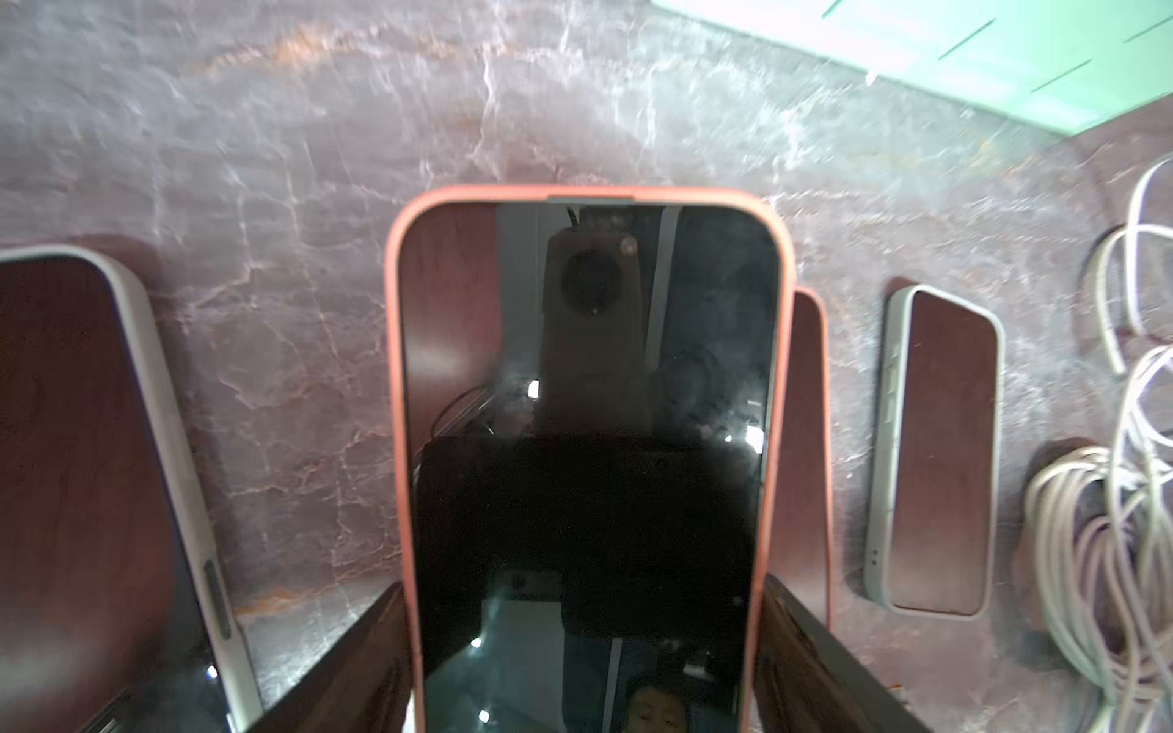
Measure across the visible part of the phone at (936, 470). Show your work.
Actual size ≈ 15.4 cm
Edges: (924, 614), (951, 295)
Apparent size = √((951 − 924)² + (614 − 295)²) = 320 px
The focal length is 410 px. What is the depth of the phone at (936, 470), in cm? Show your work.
Depth = focal length × actual size ÷ apparent size = 410 × 15.4 ÷ 320 = 19.7 cm
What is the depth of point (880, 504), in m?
0.200
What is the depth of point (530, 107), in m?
0.165
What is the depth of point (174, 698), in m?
0.110
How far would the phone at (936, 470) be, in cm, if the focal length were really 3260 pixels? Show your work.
Depth = focal length × actual size ÷ apparent size = 3260 × 15.4 ÷ 320 = 156.9 cm
